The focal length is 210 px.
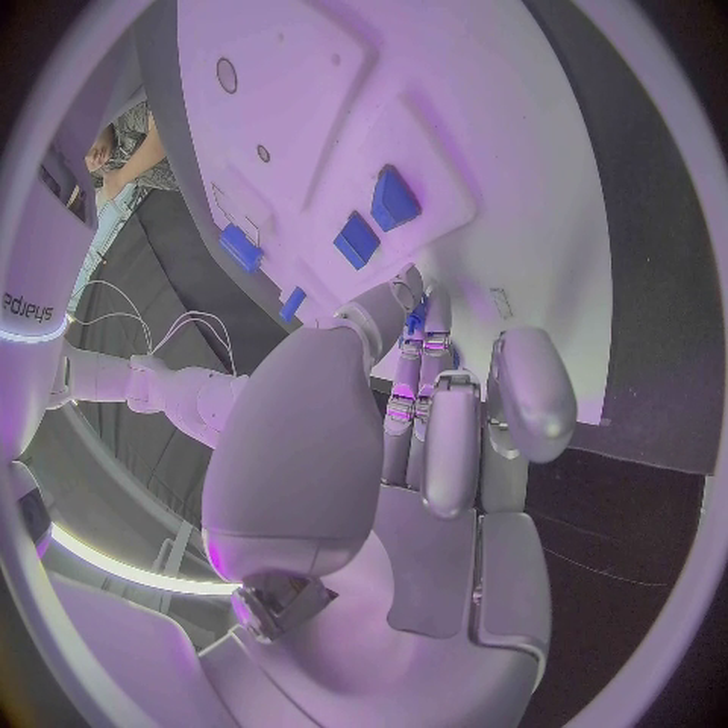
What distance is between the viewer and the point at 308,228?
15.9 centimetres

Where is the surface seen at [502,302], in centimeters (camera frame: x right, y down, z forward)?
(7.7, -2.9, 10.1)

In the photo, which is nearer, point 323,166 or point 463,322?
point 323,166

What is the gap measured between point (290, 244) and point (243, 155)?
9.3cm

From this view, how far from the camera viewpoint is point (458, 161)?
6.4cm

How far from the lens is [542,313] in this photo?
87 millimetres

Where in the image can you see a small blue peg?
[413,319]

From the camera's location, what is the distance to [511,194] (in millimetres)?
61

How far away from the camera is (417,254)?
4.56 inches

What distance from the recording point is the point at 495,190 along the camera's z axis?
0.064 m

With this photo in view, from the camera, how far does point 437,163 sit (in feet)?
0.213

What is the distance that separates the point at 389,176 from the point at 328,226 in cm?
7.6

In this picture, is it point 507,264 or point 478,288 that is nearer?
point 507,264

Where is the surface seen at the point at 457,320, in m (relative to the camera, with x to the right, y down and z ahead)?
(0.062, -0.025, 0.134)

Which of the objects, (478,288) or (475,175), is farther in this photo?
(478,288)

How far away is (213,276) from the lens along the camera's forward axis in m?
0.770

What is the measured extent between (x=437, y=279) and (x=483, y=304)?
0.031 m

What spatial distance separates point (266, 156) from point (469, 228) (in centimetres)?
14.0
